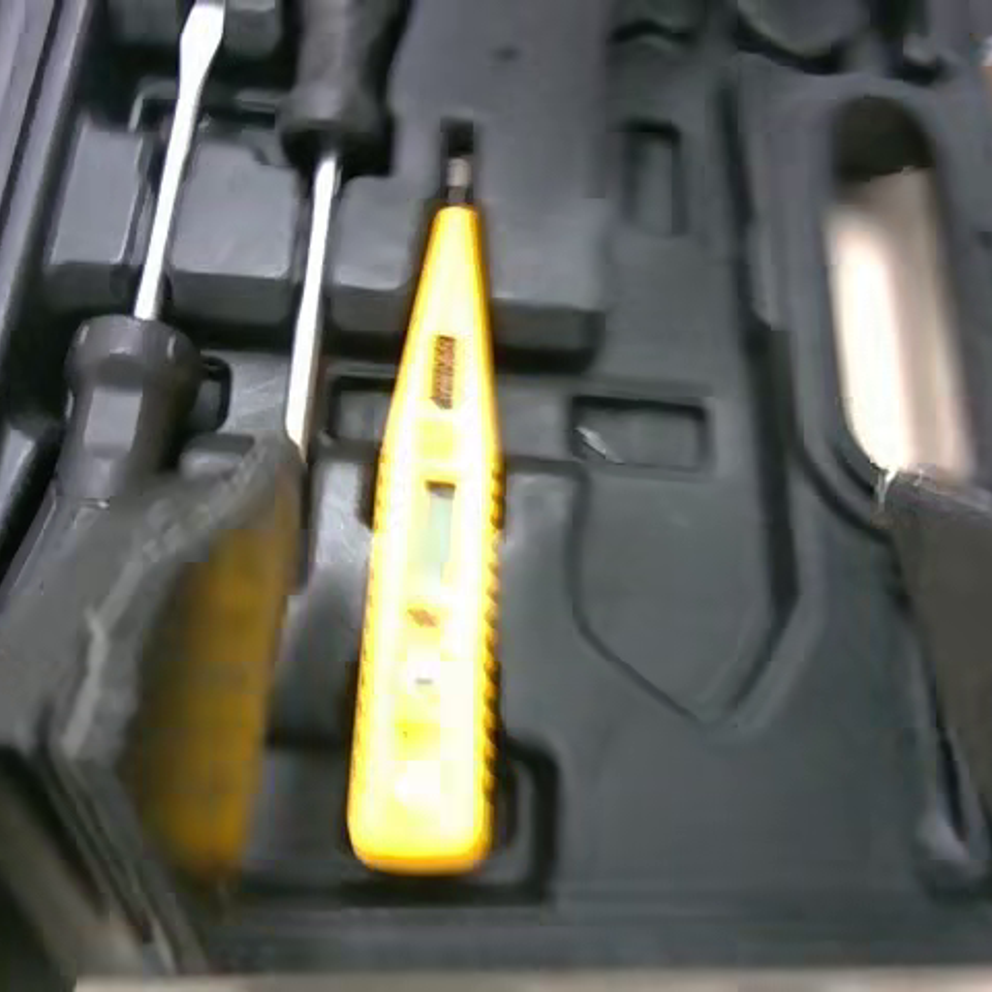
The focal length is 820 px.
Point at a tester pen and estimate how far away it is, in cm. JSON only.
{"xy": [432, 623], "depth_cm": 12.2}
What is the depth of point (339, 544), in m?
0.133
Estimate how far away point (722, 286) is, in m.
0.163
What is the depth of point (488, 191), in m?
0.157
